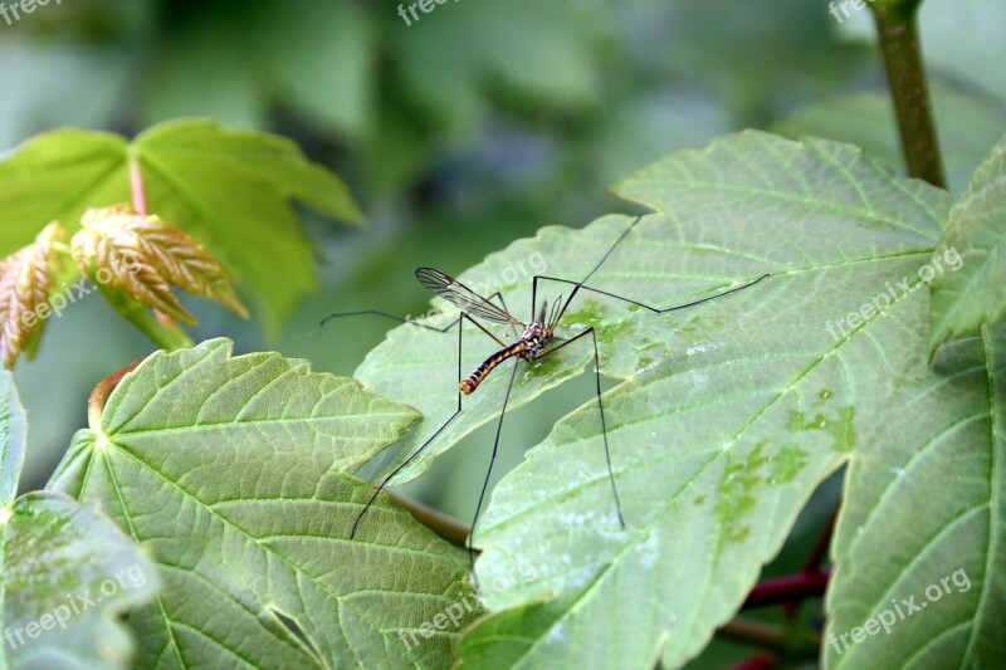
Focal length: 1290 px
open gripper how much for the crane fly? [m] 0.038 metres.
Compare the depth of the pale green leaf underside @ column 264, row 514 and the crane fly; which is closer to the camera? The pale green leaf underside.
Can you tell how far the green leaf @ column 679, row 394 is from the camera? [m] 0.127 metres.
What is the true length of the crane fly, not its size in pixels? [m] 0.057 metres.
